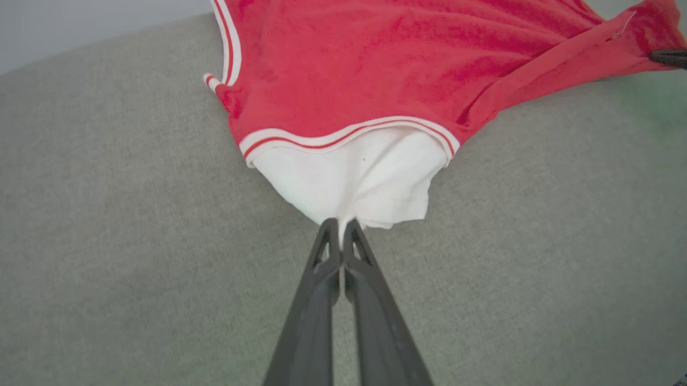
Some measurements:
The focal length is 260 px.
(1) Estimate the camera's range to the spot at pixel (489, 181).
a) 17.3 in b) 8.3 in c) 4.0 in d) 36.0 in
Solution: b) 8.3 in
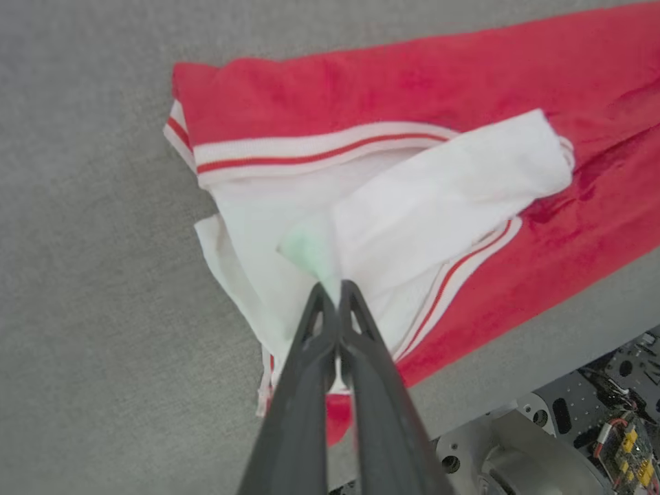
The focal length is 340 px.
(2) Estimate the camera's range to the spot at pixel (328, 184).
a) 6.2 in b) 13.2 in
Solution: a) 6.2 in
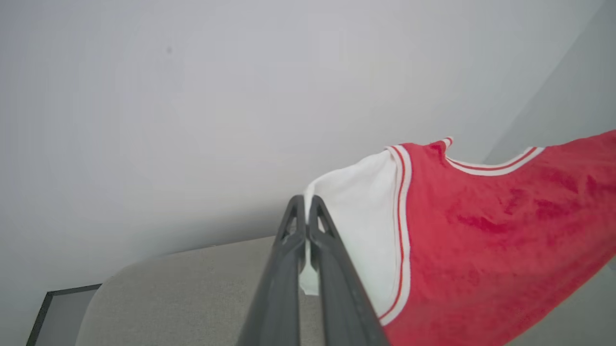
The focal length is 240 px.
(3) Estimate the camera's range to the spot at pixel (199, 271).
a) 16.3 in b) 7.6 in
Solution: a) 16.3 in
